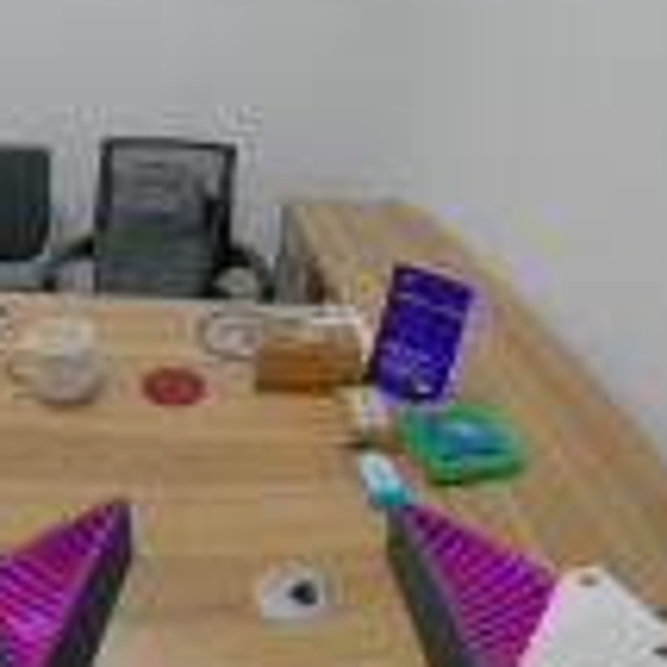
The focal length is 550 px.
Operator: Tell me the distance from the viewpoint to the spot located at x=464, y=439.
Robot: 0.703 meters.
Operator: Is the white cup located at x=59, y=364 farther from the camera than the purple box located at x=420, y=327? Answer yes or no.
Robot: No.
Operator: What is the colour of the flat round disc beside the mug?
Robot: Dark red
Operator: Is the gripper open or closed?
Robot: The gripper is open.
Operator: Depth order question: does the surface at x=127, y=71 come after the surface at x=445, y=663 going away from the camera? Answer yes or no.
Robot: Yes.
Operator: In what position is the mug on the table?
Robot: Upright
